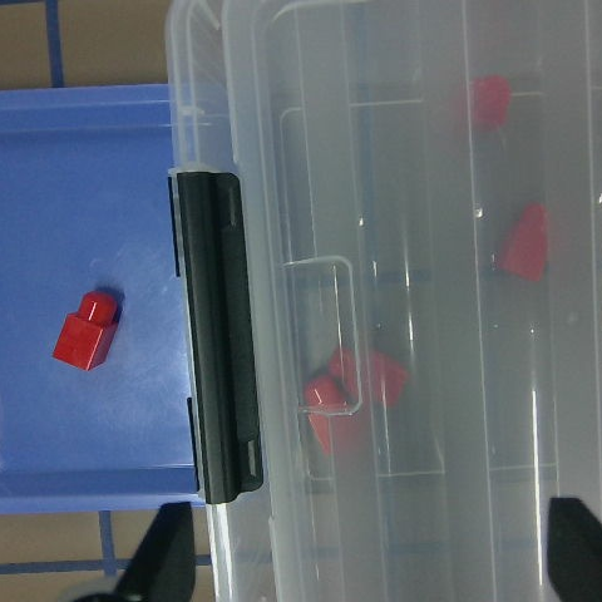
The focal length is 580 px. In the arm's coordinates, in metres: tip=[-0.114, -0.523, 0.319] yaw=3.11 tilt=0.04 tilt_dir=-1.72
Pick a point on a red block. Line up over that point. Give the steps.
Red block: pixel (88, 329)
Going straight down, the gripper lands at: (338, 345)
Offset right in the image ≈ -0.193 m
Offset up in the image ≈ 0.020 m
Image right, in the arm's axes = (cos(yaw), sin(yaw)) = (cos(3.11), sin(3.11)) = (-1.000, 0.032)
Image up, in the arm's axes = (-sin(yaw), cos(yaw)) = (-0.032, -1.000)
Move = offset right · image right + offset up · image up = -0.193 · (-1.000, 0.032) + 0.020 · (-0.032, -1.000) = (0.192, -0.026) m
Target = tip + move = (-0.114, -0.523) + (0.192, -0.026) = (0.078, -0.549) m
Length of the move = √(0.192² + (-0.026)²) = 0.194 m
Lined up before the move (within 0.02 m)? 0.194 ≥ 0.02, so no
